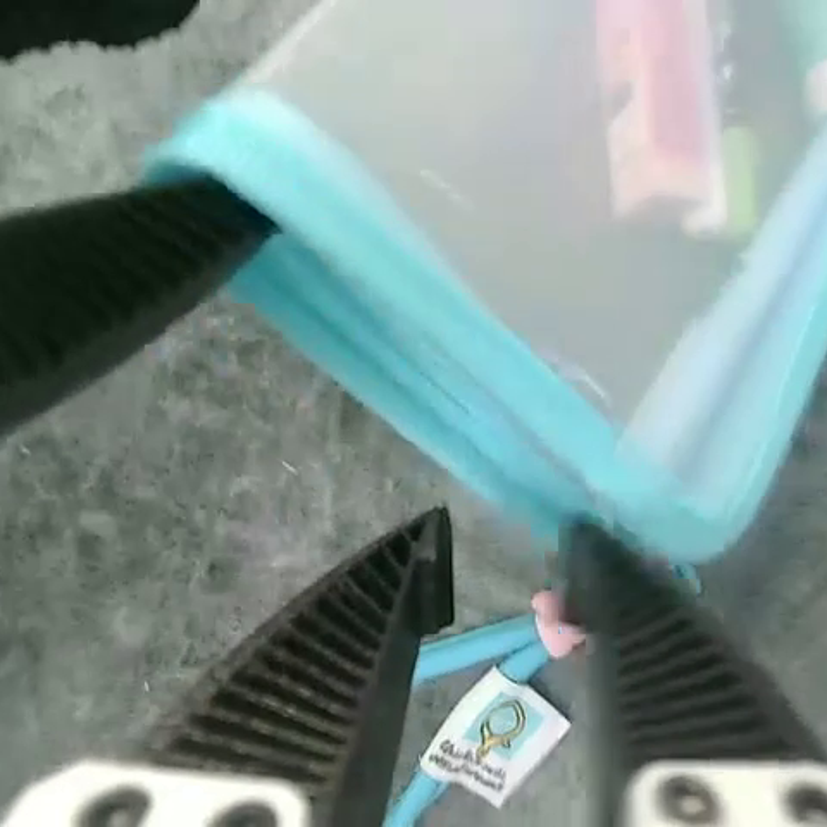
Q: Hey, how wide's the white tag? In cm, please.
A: 3.0
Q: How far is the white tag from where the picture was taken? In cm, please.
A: 20.0
